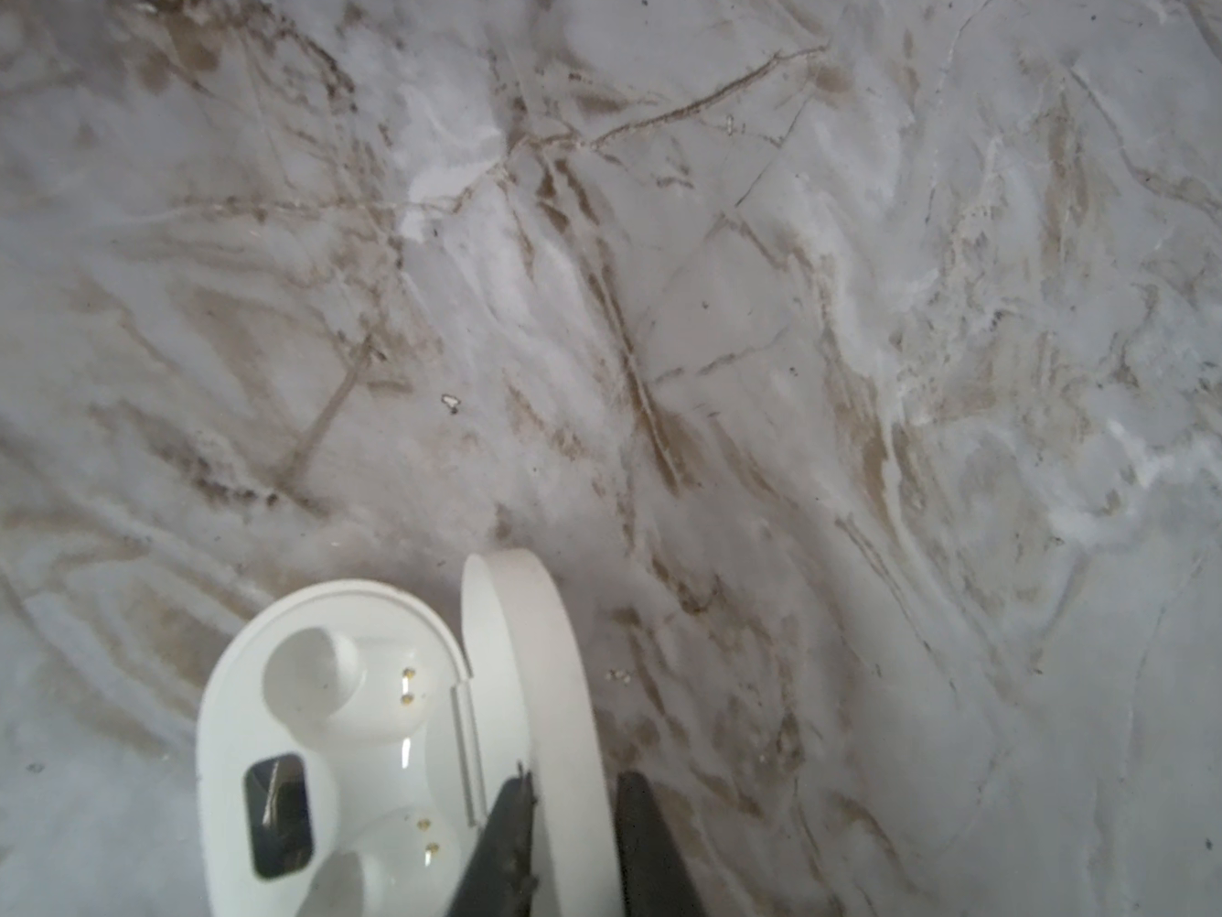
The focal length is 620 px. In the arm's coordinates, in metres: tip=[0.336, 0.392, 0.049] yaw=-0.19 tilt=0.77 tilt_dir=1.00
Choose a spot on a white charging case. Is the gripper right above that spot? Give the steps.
White charging case: at (348, 683)
Going straight down, the gripper lands at: (518, 765)
Gap right in the picture ~ -0.033 m
Gap up in the picture ~ 0.017 m
Picture right, in the arm's axes = (cos(yaw), sin(yaw)) = (cos(-0.19), sin(-0.19)) = (0.982, -0.189)
Picture up, in the arm's axes = (-sin(yaw), cos(yaw)) = (0.189, 0.982)
Move = gap right * picture right + gap up * picture up = -0.033 * (0.982, -0.189) + 0.017 * (0.189, 0.982) = (-0.029, 0.023) m
Goal = tip + move = (0.336, 0.392) + (-0.029, 0.023) = (0.307, 0.415) m
Distance to move = sqrt((-0.029)**2 + 0.023**2) = 0.037 m
Lined up (within 0.02 m)? 0.037 >= 0.02, so no
